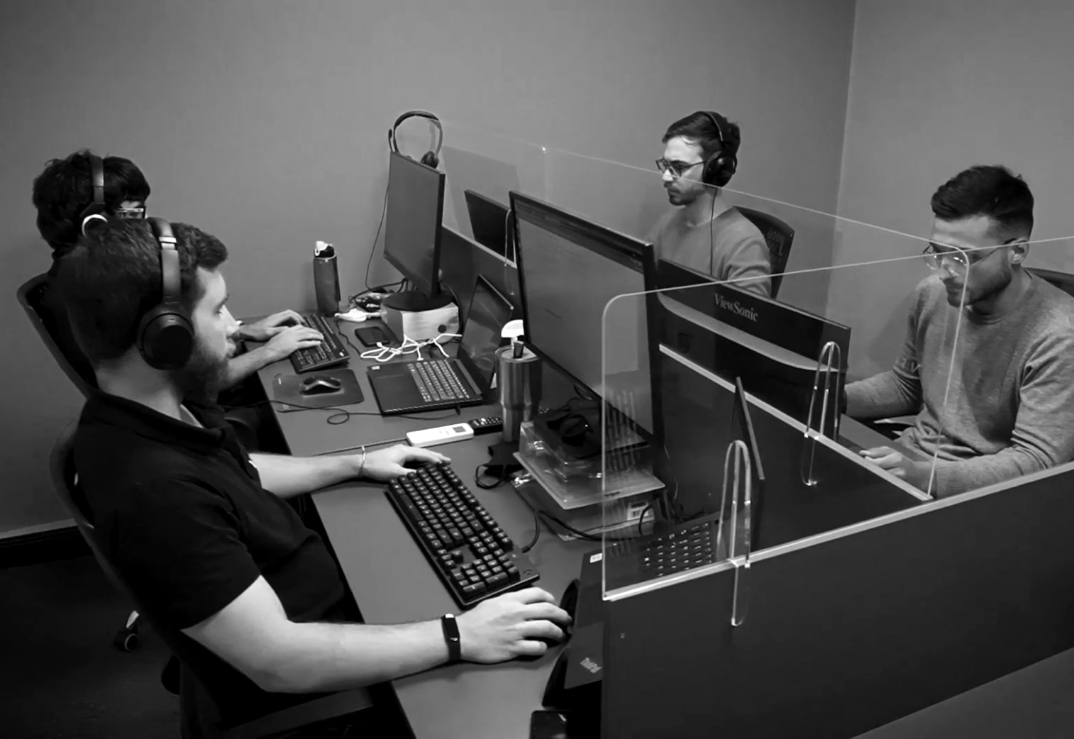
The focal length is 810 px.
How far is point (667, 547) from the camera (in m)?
0.938
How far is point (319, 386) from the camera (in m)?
2.102
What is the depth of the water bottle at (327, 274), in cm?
266.0
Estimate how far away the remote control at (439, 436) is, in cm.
182.8
